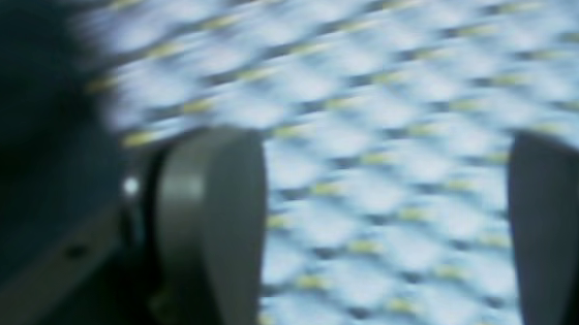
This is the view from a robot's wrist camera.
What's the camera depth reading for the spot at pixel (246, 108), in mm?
250mm
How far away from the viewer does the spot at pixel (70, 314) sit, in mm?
74mm
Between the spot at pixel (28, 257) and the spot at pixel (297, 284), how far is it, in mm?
99mm
